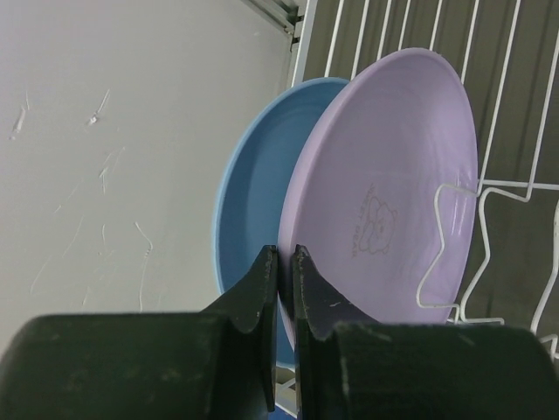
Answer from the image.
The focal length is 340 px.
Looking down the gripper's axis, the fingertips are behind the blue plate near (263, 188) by two inches.
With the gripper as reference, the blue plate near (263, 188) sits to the left.
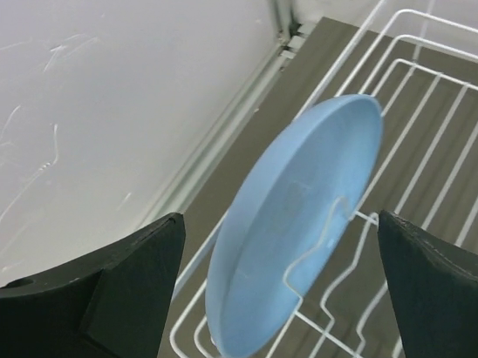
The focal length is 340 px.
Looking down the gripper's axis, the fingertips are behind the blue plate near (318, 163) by three inches.
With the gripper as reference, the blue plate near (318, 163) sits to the right.
